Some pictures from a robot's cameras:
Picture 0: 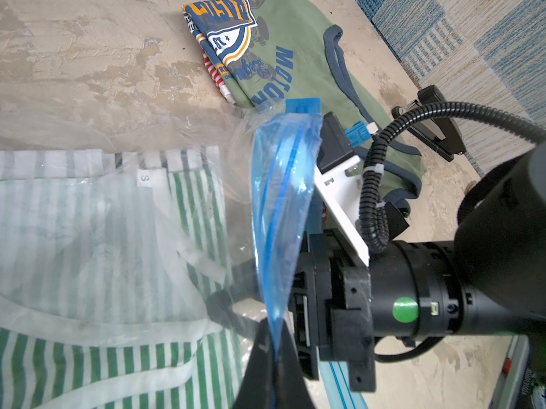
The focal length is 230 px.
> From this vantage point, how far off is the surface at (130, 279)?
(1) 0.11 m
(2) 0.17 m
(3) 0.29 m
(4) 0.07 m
2
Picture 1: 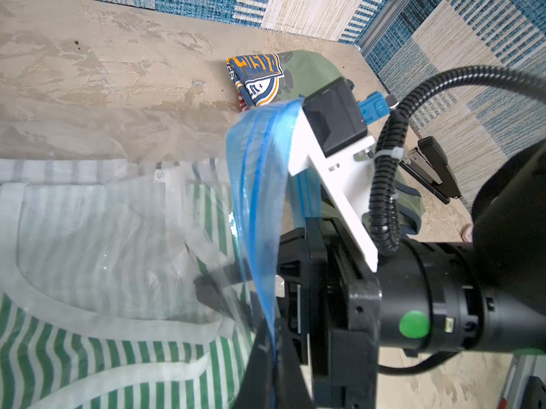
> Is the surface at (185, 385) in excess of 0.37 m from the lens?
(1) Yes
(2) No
2
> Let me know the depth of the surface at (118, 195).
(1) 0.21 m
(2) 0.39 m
1
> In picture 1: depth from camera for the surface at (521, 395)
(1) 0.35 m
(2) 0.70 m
1
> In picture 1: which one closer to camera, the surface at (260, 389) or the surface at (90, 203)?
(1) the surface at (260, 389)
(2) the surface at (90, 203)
1
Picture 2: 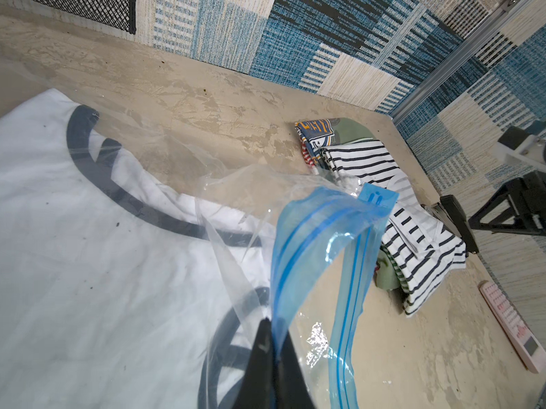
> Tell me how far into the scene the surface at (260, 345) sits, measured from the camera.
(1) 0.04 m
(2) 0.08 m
2
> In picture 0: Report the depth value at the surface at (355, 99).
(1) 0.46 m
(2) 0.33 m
2
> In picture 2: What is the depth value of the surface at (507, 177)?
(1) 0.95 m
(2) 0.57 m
2
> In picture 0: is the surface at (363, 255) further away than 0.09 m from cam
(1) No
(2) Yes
2
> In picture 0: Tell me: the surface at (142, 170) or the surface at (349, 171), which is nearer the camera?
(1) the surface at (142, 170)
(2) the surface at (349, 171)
2
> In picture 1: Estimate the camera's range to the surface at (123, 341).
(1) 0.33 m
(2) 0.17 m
2
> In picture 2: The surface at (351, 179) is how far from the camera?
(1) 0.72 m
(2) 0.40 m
2
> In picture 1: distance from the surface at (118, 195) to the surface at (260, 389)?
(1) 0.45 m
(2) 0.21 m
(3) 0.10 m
2
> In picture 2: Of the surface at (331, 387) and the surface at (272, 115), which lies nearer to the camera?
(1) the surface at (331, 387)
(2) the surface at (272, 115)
1
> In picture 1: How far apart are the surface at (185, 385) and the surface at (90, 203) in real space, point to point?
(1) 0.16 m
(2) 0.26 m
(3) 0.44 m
1
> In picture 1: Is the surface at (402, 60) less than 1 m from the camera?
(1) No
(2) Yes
2
